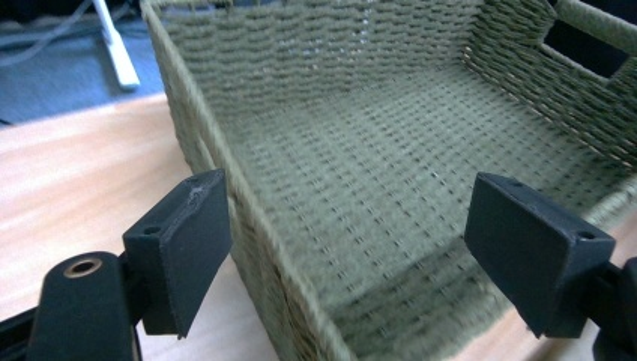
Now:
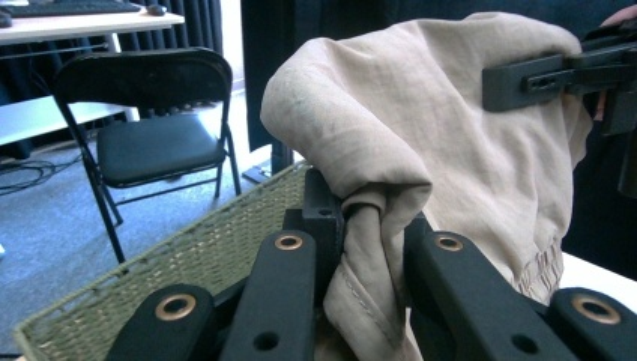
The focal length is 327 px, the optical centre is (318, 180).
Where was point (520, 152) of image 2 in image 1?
out of view
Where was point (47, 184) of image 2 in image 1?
hidden
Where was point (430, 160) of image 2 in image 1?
out of view
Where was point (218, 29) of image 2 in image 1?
out of view
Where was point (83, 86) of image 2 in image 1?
out of view
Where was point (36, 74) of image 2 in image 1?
out of view
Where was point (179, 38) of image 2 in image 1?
out of view
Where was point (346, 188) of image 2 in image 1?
out of view
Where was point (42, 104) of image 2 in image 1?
out of view
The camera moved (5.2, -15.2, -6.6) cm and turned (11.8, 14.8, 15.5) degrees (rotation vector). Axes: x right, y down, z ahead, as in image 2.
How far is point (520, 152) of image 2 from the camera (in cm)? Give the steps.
In image 1: out of view, so can't triangulate
Depth by eye ~ 18.1 cm
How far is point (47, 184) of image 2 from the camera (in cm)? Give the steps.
In image 1: hidden, so can't triangulate
Depth by eye ~ 154.6 cm
